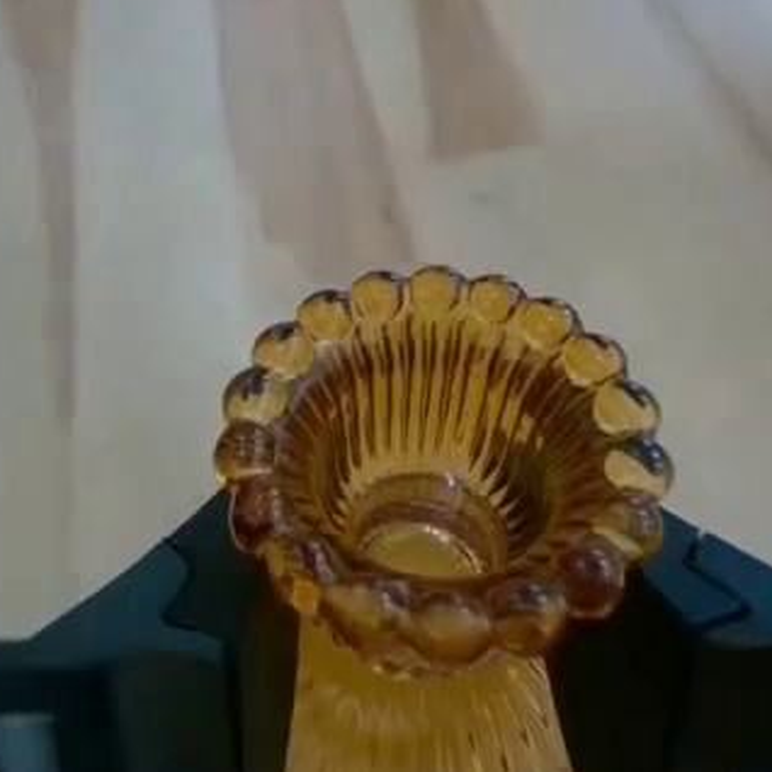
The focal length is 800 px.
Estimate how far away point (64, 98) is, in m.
0.240
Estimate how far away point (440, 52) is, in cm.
24.2
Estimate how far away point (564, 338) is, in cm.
8.7
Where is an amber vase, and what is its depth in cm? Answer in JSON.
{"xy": [440, 457], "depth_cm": 9.9}
